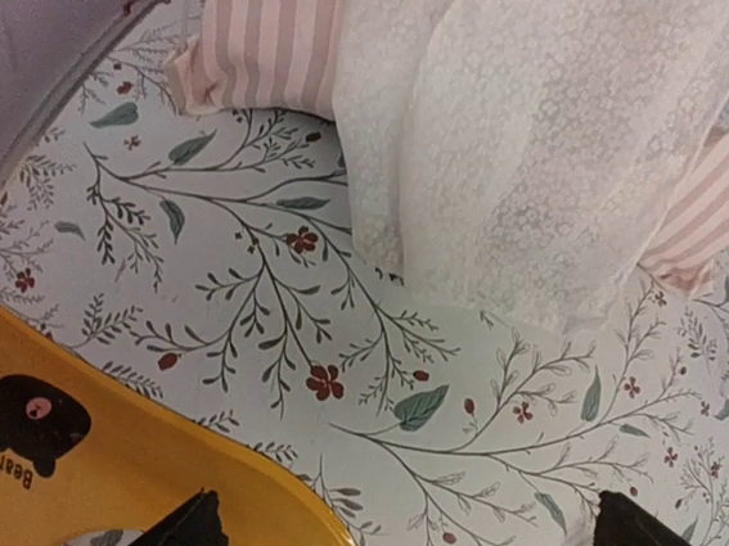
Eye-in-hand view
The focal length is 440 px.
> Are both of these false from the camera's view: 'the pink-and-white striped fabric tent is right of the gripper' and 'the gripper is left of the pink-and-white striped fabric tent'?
Yes.
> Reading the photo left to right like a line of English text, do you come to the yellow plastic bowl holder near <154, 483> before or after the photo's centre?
Before.
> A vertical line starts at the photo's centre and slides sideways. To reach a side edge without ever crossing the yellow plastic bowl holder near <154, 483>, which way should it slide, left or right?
Right.
